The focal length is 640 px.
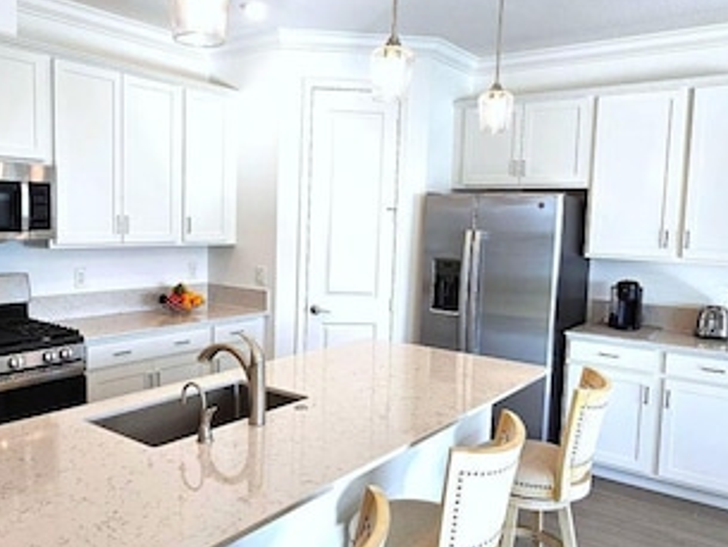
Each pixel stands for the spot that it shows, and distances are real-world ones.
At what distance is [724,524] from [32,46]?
14.7ft

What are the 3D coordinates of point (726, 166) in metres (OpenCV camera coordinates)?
(2.06, -0.62, 3.83)

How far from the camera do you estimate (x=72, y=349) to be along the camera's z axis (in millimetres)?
3121

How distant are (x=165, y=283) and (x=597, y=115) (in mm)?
3102

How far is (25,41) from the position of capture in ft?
10.3

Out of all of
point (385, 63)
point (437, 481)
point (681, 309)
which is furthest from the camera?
point (681, 309)

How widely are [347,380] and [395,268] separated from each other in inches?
78.9

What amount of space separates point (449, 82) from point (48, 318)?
10.5ft

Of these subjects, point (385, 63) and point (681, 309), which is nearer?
point (385, 63)

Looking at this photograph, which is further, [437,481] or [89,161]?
[89,161]

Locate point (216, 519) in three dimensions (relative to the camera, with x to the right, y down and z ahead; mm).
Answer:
(-326, 531, 1351)

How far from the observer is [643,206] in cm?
408

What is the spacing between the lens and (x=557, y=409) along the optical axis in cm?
427

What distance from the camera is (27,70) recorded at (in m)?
3.20

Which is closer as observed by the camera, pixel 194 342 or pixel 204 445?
pixel 204 445

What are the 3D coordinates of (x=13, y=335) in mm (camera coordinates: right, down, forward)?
(-1792, 316, 3091)

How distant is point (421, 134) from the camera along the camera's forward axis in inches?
176

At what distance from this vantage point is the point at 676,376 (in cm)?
382

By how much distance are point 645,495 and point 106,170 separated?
373 centimetres

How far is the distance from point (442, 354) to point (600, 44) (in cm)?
267

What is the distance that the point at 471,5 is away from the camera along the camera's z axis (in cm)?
369

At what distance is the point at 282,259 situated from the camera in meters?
4.27

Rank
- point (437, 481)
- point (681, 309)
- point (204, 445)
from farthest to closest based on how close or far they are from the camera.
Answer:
point (681, 309) → point (437, 481) → point (204, 445)
